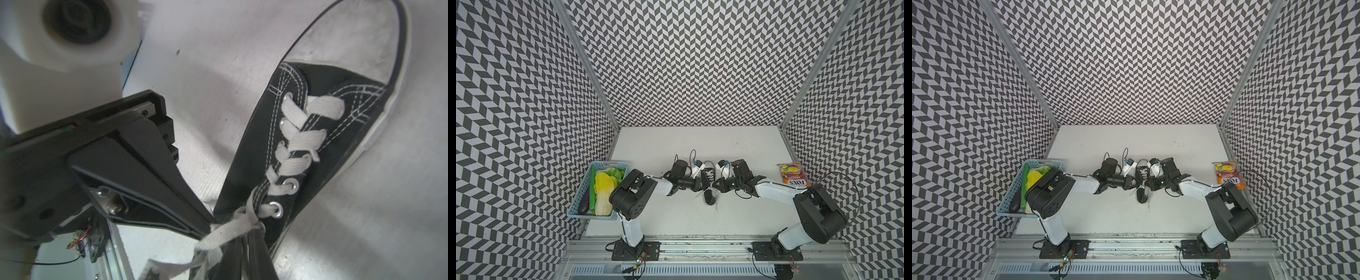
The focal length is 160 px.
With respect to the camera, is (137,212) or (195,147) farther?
(195,147)

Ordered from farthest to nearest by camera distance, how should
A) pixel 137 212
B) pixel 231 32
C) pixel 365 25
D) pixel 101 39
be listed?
pixel 231 32 > pixel 137 212 > pixel 365 25 > pixel 101 39

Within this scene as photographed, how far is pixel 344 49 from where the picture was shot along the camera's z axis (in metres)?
0.093

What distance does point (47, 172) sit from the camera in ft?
0.255

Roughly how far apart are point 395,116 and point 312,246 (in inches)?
3.93

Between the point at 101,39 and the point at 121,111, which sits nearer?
the point at 101,39

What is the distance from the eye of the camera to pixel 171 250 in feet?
0.664

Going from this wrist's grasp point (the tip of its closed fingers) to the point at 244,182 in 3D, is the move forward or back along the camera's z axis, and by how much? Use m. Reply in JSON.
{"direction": "forward", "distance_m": 0.036}

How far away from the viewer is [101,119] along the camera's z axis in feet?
0.335

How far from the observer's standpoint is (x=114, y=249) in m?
0.281

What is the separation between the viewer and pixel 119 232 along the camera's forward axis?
28.4cm

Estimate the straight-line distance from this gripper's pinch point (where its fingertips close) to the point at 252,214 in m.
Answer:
0.014

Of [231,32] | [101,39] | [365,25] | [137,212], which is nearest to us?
[101,39]

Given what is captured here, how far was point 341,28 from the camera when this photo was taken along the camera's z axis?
9.6cm

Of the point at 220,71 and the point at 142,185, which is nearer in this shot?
the point at 142,185

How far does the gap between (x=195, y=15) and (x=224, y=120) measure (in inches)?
7.76

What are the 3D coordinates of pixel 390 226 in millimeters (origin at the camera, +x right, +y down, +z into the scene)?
(98, 47, 95)

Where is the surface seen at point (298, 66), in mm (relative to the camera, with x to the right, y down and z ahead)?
(46, -49, 107)

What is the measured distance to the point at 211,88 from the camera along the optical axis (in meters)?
0.210

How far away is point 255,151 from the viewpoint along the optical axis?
0.415ft

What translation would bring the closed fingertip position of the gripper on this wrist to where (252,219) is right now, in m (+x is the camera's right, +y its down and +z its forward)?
(0.009, -0.009, 0.001)

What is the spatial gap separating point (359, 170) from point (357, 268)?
5.9 centimetres

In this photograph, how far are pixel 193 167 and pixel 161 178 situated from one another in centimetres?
10.8

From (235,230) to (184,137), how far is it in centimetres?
16.2

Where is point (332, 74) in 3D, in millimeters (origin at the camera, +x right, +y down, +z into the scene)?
(61, -39, 94)

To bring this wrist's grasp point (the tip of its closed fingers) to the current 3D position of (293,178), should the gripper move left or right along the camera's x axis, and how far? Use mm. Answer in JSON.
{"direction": "right", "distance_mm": 32}

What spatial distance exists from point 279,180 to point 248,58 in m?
0.142
